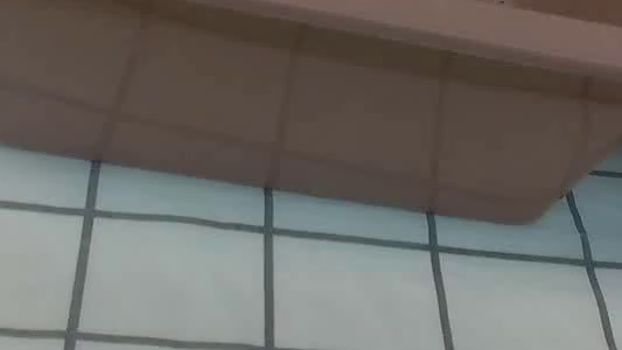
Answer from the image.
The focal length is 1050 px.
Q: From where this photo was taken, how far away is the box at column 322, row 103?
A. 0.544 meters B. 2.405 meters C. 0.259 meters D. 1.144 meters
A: C
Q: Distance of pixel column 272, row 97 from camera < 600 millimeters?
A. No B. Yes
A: B
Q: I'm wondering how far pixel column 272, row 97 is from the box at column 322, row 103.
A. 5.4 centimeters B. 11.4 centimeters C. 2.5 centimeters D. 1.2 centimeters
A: D
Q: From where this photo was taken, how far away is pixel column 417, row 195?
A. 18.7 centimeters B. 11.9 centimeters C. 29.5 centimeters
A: C
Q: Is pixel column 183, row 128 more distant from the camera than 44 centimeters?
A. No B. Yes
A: A
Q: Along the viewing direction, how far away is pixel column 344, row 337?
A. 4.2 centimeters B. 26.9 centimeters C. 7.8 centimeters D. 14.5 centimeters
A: B
